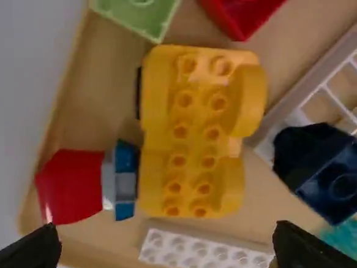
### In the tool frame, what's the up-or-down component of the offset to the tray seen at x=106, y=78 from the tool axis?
0.049 m up

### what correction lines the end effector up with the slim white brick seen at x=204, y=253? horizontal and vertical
0.027 m to the right / 0.074 m down

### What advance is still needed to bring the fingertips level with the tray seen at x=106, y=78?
about 0.066 m

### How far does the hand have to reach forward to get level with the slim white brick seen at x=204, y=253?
about 0.054 m

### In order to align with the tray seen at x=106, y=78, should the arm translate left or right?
left

